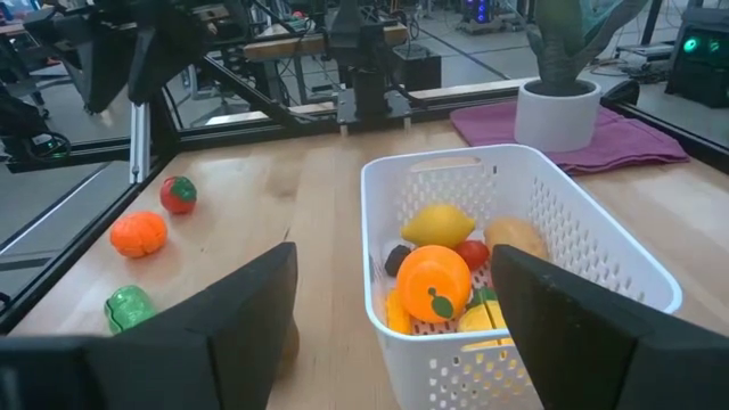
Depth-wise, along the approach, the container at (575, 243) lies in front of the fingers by 13 cm.
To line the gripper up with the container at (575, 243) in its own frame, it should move 14 cm right and 6 cm down.
